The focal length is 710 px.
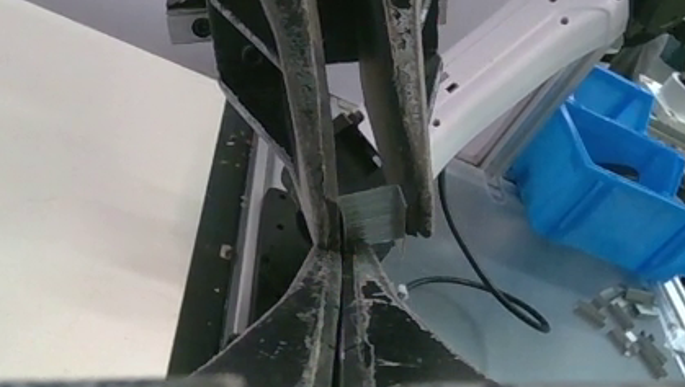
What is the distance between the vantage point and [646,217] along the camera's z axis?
0.795 meters

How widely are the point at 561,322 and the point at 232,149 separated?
0.373 meters

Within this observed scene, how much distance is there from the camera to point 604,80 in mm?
1013

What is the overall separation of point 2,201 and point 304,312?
45.6 centimetres

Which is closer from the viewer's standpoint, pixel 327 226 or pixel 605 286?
pixel 327 226

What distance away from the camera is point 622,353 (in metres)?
0.731

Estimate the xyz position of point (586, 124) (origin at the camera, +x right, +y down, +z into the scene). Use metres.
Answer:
(0.306, -0.087, 0.880)

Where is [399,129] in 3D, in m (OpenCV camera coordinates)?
(0.011, -0.012, 0.136)

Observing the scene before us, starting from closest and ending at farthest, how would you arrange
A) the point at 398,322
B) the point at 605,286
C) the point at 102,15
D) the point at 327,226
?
the point at 398,322 < the point at 327,226 < the point at 102,15 < the point at 605,286

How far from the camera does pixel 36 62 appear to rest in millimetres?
622

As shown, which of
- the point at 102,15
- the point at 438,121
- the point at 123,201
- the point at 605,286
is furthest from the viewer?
the point at 605,286

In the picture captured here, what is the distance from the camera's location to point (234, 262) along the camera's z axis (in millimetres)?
559

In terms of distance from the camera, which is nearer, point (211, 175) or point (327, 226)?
point (327, 226)

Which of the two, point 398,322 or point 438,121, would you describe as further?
point 438,121

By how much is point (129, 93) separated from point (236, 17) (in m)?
0.506

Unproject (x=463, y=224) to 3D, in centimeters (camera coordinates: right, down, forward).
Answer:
(13.0, 3.3, 76.1)

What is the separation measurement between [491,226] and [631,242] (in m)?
0.177

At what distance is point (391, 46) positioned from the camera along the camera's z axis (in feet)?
0.450

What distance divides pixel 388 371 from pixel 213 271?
474 millimetres

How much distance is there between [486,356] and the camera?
625 mm

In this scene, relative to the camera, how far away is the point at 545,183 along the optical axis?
2.687ft

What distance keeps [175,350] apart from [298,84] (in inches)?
14.78

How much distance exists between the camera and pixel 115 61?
2.222 ft
